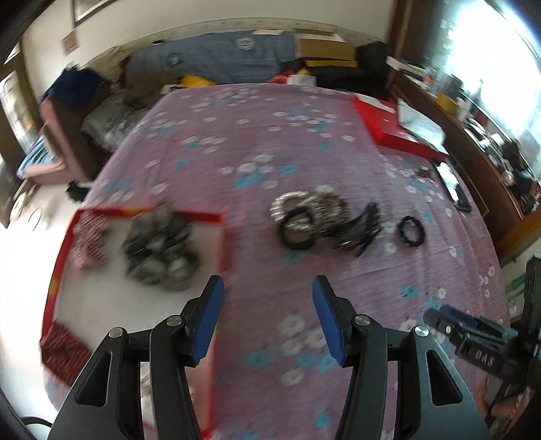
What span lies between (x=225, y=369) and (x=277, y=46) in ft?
5.46

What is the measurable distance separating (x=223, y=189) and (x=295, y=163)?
0.13 metres

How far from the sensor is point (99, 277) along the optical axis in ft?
0.68

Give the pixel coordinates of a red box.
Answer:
(396, 132)

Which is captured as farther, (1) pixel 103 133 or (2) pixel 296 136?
(1) pixel 103 133

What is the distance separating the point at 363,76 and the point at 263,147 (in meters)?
1.13

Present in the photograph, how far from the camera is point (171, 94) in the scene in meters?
0.51

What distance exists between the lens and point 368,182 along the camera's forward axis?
0.34 meters

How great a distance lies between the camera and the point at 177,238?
0.707ft

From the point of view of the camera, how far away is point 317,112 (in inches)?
18.31

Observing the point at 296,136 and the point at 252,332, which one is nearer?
the point at 252,332

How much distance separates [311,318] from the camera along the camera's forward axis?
0.22 meters

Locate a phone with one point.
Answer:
[453, 186]

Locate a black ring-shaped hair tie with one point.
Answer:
(411, 231)

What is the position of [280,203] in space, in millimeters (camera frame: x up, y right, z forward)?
(32, 16, 295)

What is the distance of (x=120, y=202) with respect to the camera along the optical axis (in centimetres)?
28.7

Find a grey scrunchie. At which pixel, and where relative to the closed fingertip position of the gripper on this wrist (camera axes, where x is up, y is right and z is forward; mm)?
[159,250], offset (8, -120, 73)

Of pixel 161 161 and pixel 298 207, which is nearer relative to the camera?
pixel 298 207

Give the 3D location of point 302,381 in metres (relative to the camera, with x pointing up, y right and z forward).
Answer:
(-0.167, 0.035, 0.176)

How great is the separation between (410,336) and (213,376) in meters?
0.20

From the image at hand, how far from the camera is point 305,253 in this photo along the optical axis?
259 millimetres

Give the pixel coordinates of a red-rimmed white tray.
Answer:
[221,237]
